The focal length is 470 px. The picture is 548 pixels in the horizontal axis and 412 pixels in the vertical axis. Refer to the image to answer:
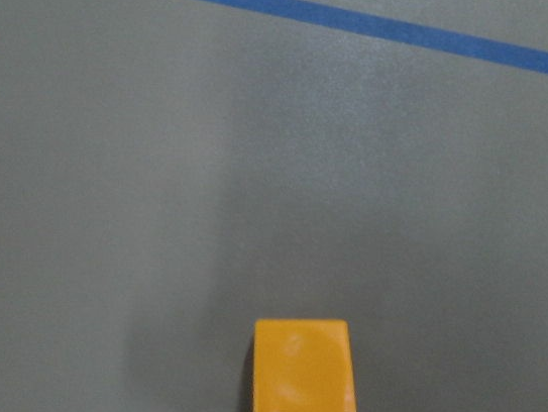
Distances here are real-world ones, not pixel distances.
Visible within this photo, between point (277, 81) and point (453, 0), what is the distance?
0.086m

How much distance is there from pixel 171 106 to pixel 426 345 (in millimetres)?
144

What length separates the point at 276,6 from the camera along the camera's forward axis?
211mm

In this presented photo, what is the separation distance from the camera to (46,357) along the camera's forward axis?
0.182 m

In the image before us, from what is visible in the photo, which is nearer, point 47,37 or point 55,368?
point 55,368

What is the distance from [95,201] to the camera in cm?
19.4

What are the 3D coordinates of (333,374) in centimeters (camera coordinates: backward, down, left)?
(-14.7, 5.3, -1.9)

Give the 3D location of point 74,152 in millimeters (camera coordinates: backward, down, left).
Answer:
(-199, -23, 85)

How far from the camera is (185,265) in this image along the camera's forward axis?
18.9 centimetres

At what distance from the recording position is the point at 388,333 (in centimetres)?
18.3

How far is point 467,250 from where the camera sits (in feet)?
0.619

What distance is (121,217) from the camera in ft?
0.633

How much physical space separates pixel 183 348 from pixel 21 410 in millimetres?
67

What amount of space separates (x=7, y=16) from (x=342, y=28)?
15.2 cm

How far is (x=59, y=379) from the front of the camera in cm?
18.1

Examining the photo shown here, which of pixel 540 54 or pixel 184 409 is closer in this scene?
pixel 184 409

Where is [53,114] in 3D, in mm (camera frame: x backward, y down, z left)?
(-202, -40, 96)

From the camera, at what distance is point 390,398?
7.00 inches

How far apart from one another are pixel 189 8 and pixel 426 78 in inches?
4.30

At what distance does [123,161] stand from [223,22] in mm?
76
